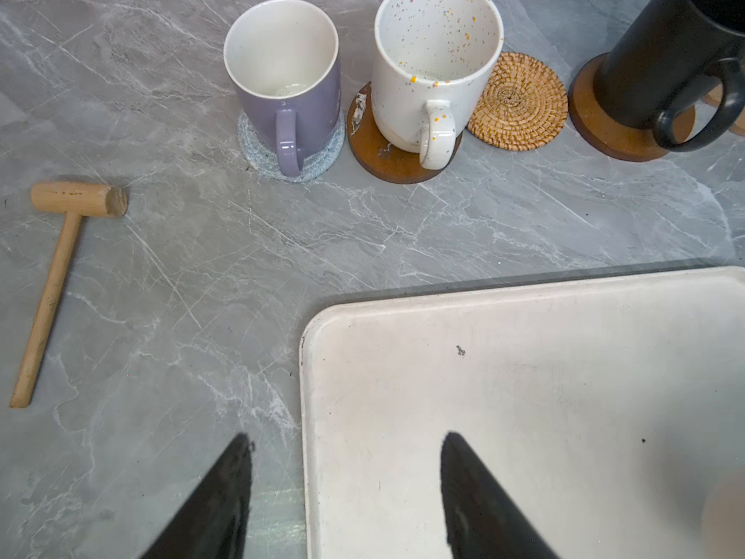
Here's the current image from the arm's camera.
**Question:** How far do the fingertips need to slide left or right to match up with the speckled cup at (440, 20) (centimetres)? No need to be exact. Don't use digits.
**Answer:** Seven centimetres to the right.

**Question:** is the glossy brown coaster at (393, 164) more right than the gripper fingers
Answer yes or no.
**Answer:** Yes.

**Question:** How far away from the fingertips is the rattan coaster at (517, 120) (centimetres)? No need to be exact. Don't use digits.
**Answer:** Thirty-four centimetres.

